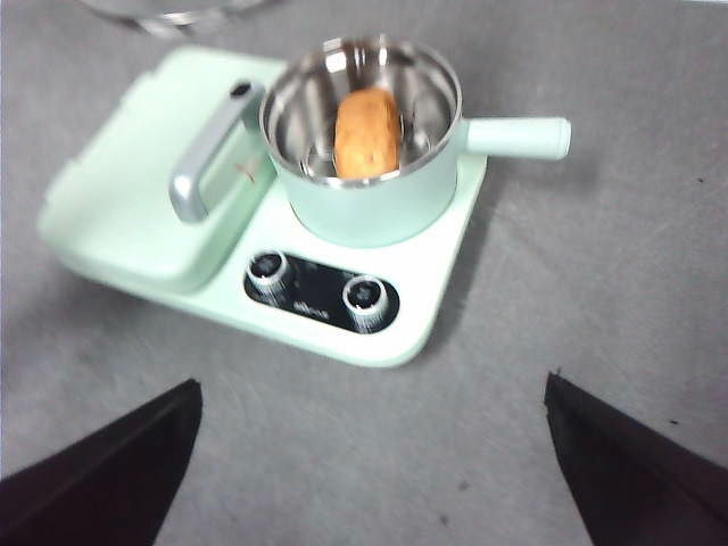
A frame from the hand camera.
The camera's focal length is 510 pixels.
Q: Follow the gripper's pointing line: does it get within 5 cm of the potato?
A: yes
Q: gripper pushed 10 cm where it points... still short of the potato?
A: yes
